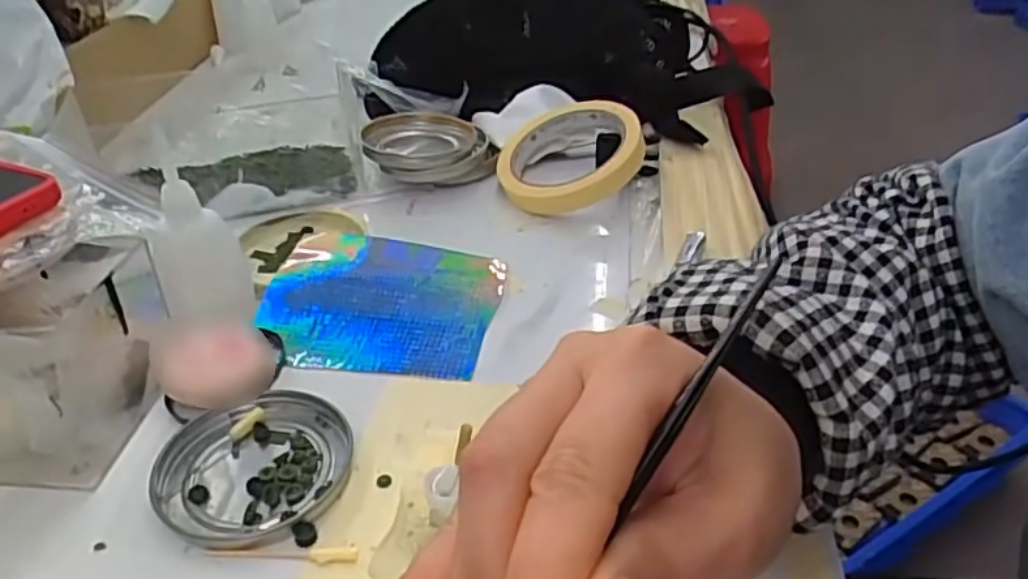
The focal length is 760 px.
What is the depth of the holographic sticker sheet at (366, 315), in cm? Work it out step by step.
Edges: (263, 291), (496, 312)
True size ≈ 12.8 cm
Size in pixels = √((496 − 263)² + (312 − 291)²) = 234 px
Distance = focal length × true size / size in pixels = 760 × 12.8 / 234 = 41.6 cm
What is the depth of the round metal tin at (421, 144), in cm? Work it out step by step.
Edges: (360, 143), (498, 152)
True size ≈ 9.7 cm
Size in pixels = √((498 − 360)² + (152 − 143)²) = 138 px
Distance = focal length × true size / size in pixels = 760 × 9.7 / 138 = 53.4 cm
